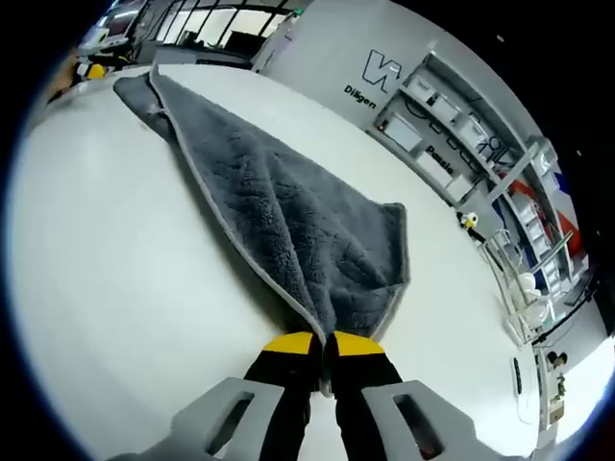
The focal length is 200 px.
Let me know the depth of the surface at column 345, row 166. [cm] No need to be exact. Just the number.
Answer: 38
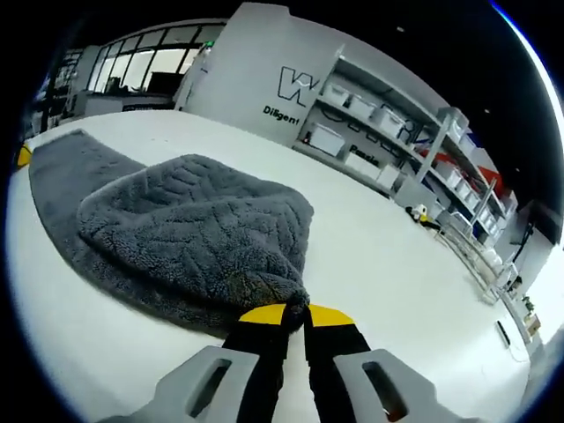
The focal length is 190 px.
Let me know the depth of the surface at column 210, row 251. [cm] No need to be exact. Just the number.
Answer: 11
